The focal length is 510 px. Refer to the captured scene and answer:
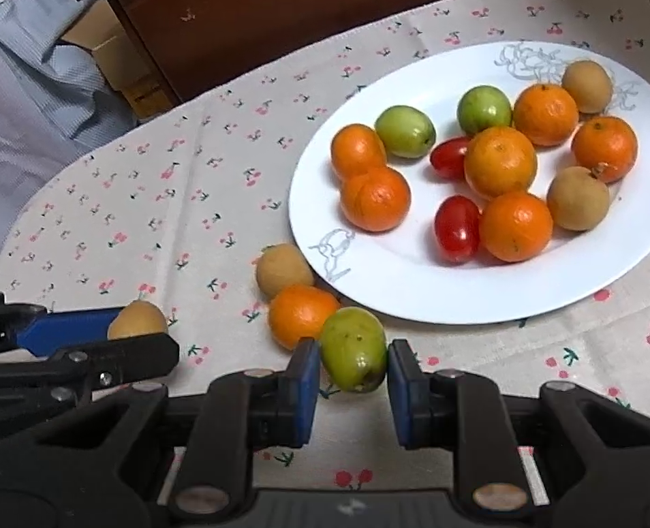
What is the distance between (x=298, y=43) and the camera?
0.445 m

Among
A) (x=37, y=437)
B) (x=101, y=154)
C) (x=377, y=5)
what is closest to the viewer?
(x=37, y=437)

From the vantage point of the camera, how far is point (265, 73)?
1.341 ft

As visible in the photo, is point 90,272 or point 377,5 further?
point 377,5

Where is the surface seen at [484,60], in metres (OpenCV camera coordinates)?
(0.099, -0.127, 0.290)

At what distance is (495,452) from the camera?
0.228 feet

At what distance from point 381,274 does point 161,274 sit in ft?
0.479

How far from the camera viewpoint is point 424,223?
23.5cm

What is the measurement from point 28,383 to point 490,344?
0.540ft

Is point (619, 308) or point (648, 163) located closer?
point (619, 308)

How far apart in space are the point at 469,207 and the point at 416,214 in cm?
3.7

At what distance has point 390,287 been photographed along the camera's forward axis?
210 mm

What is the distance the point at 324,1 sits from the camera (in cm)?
41.0

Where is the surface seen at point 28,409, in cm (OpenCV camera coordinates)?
(-8.5, 4.3, 12.4)

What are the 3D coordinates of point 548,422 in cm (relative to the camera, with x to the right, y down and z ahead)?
(4.0, 2.9, 8.2)

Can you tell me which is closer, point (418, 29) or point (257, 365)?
point (257, 365)

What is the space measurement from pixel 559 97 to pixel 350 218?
4.66 inches

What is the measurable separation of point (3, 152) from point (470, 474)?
73.4 centimetres

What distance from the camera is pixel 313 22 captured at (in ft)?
1.401

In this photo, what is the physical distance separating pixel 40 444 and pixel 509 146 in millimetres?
203

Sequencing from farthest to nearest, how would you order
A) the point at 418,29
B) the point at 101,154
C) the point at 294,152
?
the point at 101,154, the point at 418,29, the point at 294,152

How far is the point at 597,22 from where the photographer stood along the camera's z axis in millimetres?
292

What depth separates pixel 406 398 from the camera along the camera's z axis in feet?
0.344
